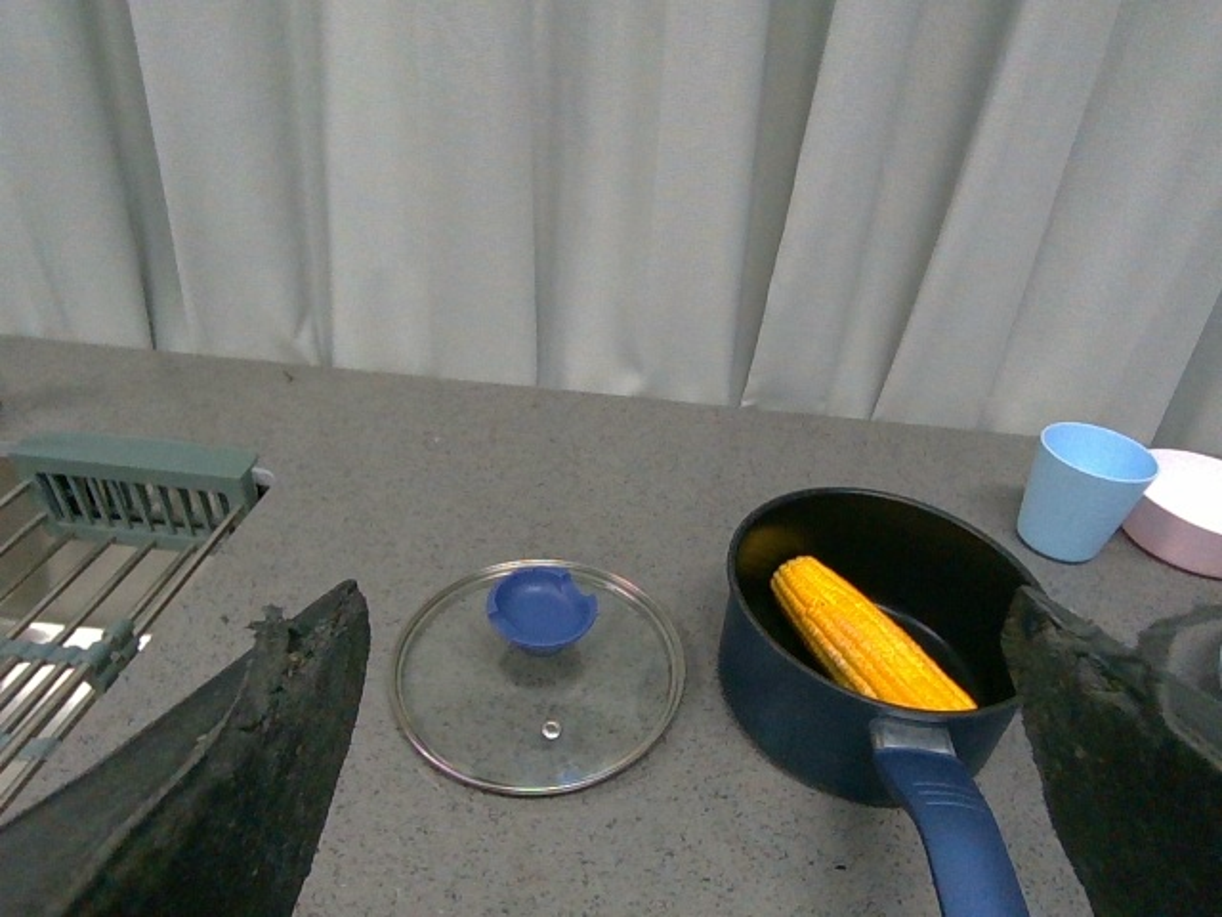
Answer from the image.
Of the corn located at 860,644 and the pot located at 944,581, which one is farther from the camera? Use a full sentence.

In this photo, of the pot located at 944,581 and the corn located at 860,644, the more distant one is the pot.

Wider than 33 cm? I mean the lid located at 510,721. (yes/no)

no

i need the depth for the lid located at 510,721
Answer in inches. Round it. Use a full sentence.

The camera is separated from the lid located at 510,721 by 16 in.

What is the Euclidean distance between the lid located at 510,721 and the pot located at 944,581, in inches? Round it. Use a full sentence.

A straight line from the lid located at 510,721 to the pot located at 944,581 would be 11 in long.

